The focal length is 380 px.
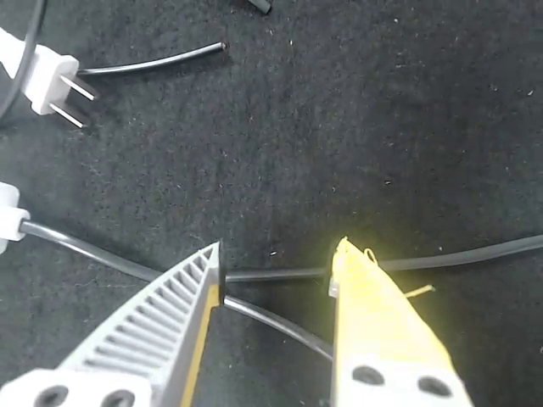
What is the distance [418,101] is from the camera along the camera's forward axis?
15.6 centimetres

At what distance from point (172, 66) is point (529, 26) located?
14.9 cm

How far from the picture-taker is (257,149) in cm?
15.5

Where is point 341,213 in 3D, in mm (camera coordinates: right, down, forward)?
(31, 6, 152)

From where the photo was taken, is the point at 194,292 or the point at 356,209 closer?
the point at 194,292

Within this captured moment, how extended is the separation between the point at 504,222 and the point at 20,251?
0.189m

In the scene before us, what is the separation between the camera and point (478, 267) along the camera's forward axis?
14.9cm

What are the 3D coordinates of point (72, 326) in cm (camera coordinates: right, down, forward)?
(-7.2, 4.9, 14.8)

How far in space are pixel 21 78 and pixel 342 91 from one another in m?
0.122

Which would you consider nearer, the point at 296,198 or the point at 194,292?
the point at 194,292

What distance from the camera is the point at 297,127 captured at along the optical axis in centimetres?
15.6

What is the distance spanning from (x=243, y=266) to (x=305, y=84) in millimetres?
78

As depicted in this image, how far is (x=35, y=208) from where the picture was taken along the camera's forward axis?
15.4 centimetres

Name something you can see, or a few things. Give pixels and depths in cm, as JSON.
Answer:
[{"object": "loose two-prong plug", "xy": [51, 80], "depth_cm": 14.2}]

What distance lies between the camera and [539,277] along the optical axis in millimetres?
147

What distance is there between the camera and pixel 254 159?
6.10 inches

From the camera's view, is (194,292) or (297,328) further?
(297,328)

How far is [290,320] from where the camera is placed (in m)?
0.147
